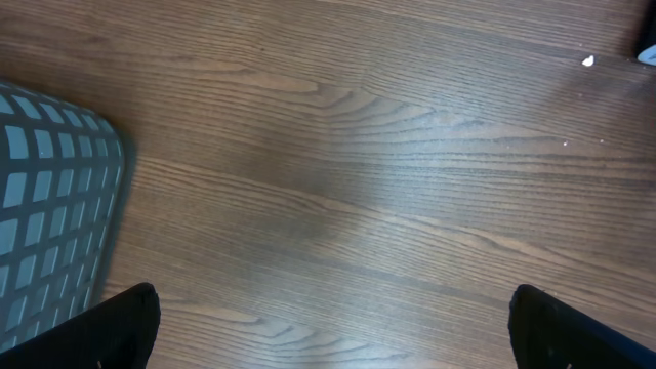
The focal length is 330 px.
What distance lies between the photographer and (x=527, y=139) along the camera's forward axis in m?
0.364

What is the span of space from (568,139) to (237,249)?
1.296ft

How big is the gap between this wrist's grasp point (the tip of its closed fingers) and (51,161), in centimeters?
27.9

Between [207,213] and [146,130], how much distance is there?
0.122 meters

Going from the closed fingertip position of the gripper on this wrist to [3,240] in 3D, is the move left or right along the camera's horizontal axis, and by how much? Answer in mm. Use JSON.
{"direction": "left", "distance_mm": 233}

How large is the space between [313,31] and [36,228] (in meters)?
0.317

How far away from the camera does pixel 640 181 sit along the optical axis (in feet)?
1.181

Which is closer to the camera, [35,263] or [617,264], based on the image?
[35,263]

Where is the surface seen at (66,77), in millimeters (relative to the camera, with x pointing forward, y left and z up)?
(393, 316, 130)

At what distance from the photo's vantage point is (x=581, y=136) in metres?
0.360

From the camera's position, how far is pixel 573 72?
35.4cm

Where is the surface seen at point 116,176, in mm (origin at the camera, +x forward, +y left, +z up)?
(365, 236, 10)

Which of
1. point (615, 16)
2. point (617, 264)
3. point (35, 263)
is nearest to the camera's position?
point (35, 263)

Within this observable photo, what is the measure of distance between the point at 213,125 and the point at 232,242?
0.140m

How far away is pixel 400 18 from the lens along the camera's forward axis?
36.1 cm

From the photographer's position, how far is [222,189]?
1.289 ft

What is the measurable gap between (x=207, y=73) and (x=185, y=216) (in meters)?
0.171

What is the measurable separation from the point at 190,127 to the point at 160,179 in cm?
7.3

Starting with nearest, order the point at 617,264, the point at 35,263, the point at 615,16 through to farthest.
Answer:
the point at 35,263
the point at 615,16
the point at 617,264

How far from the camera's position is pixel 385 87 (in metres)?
0.369

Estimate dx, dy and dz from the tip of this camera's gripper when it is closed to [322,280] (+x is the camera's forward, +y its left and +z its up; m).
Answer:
(0.300, 0.009, -0.078)

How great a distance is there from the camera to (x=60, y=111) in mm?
291

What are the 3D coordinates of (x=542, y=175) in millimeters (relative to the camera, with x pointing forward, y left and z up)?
(366, -235, 11)

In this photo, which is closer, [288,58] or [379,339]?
[288,58]

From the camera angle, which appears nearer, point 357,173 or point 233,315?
point 357,173

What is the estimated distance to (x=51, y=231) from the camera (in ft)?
0.935

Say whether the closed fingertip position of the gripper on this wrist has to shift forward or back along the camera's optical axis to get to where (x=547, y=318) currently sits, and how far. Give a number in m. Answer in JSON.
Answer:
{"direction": "back", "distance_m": 0.022}
